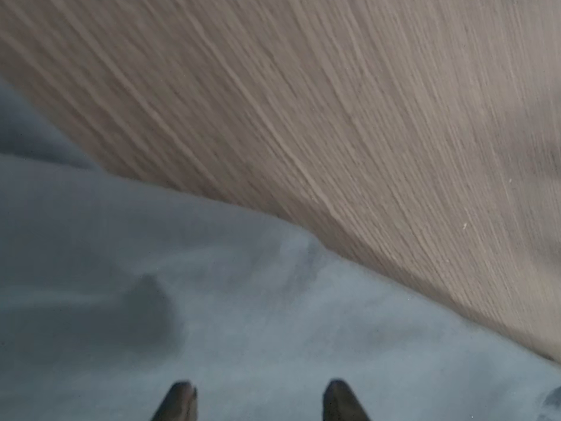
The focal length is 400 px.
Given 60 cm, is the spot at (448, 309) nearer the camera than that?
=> Yep
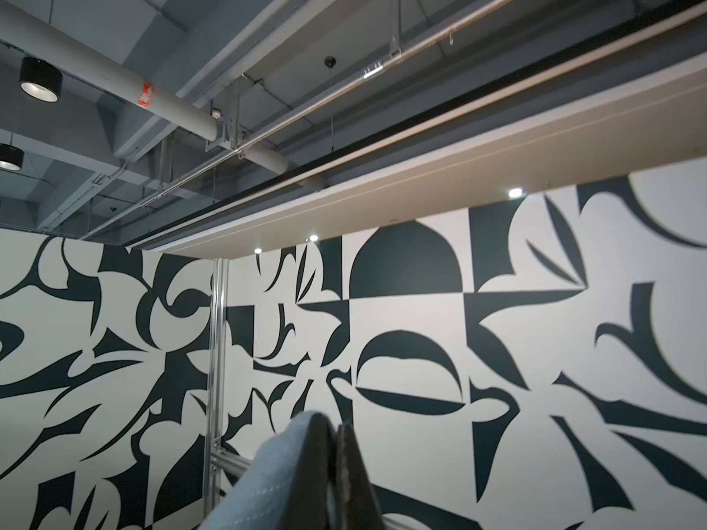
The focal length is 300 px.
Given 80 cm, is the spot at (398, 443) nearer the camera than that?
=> Yep
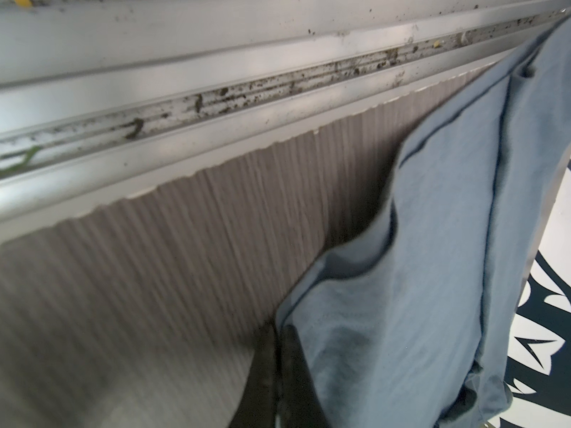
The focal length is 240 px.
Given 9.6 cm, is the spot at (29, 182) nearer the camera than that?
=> Yep
